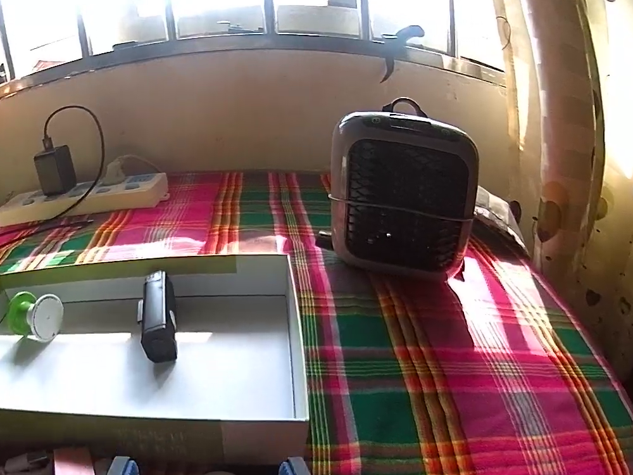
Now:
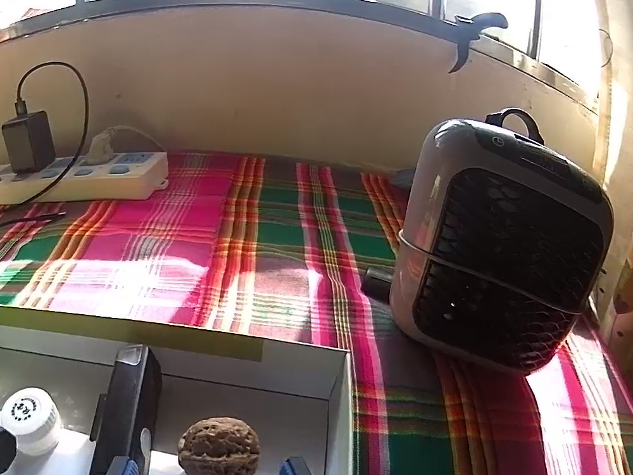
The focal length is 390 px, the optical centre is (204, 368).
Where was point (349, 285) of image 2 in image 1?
[306, 242]
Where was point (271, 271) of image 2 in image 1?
[250, 239]
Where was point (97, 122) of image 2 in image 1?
[110, 153]
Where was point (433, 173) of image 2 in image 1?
[341, 151]
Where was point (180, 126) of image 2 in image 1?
[174, 153]
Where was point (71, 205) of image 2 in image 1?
[96, 215]
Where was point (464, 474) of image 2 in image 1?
[397, 334]
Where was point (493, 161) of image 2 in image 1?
[375, 132]
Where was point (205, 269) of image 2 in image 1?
[203, 242]
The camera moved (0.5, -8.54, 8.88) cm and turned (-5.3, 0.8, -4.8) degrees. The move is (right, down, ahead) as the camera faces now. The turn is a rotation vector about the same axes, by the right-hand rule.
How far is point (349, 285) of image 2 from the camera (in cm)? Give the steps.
Same point in image 1: (306, 242)
Lens distortion: too large to triangulate
Depth by eye ≈ 24.4 cm
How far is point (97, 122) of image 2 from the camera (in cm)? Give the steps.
Same point in image 1: (110, 153)
Lens distortion: too large to triangulate
Depth by eye ≈ 40.1 cm
